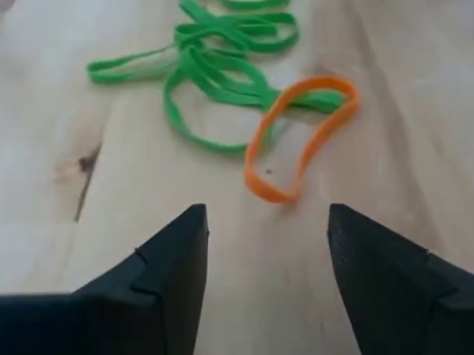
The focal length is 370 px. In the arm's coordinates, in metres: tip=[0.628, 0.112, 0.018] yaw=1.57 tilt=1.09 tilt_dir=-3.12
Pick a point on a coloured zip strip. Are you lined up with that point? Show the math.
Coloured zip strip: pixel (263, 190)
Spot straight below the gripper: (275, 253)
Offset right in the image ~ -0.004 m
Offset up in the image ~ 0.022 m
Image right, in the arm's axes = (cos(yaw), sin(yaw)) = (cos(1.57), sin(1.57)) = (0.001, 1.000)
Image up, in the arm's axes = (-sin(yaw), cos(yaw)) = (-1.000, 0.001)
Move = offset right * image right + offset up * image up = -0.004 * (0.001, 1.000) + 0.022 * (-1.000, 0.001) = (-0.022, -0.004) m
Target = tip + move = (0.628, 0.112) + (-0.022, -0.004) = (0.606, 0.108) m
Distance to move = sqrt((-0.022)**2 + (-0.004)**2) = 0.022 m
Lined up (within 0.02 m)? 0.022 >= 0.02, so no
